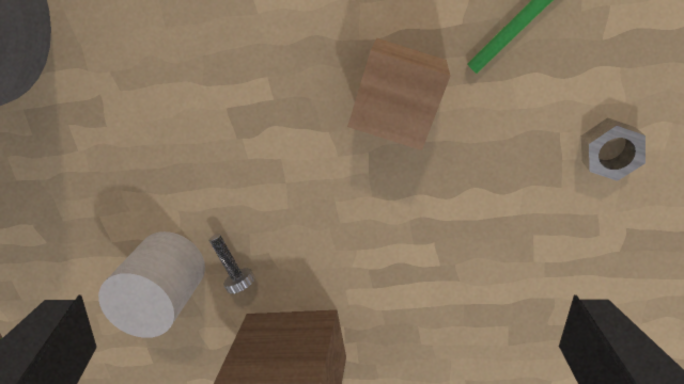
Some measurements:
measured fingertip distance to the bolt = 145 mm.
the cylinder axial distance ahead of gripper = 93 mm.
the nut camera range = 197 mm.
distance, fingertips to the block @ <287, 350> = 137 mm.
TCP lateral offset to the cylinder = 75 mm to the left.
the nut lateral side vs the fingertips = Right.
